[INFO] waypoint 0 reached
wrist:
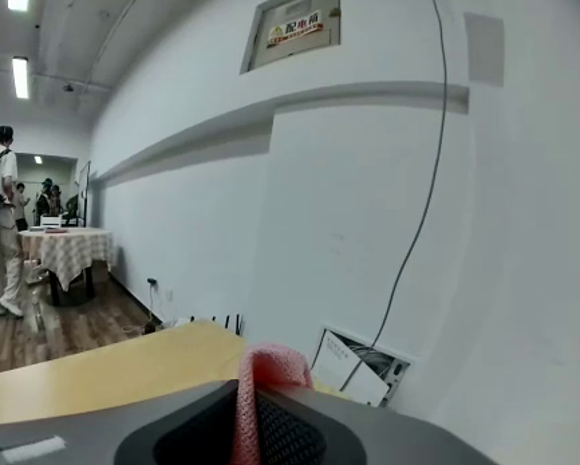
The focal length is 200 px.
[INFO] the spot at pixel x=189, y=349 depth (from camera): 289 mm
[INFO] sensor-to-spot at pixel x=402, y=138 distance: 575 mm
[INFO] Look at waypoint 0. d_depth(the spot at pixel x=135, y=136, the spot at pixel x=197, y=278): 334 mm
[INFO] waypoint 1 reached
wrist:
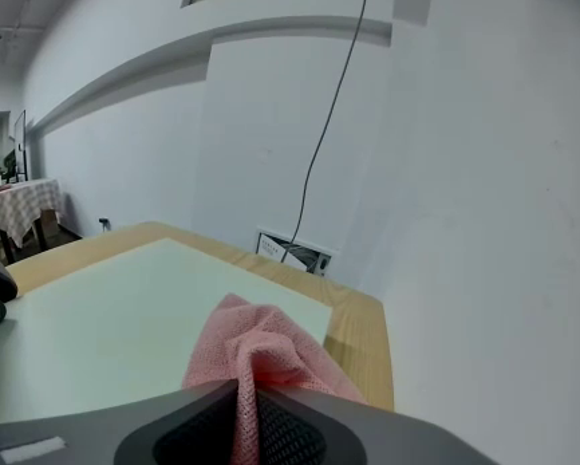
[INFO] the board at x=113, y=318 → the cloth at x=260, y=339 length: 116 mm
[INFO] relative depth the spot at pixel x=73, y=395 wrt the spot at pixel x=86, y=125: -1082 mm
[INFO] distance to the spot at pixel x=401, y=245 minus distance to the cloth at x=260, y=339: 285 mm
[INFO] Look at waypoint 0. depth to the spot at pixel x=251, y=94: 810 mm
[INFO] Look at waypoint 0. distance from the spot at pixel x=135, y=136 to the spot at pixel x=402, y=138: 1920 mm
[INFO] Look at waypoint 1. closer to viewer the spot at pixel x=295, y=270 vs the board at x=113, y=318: The board at x=113, y=318
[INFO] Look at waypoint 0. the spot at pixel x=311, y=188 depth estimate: 704 mm
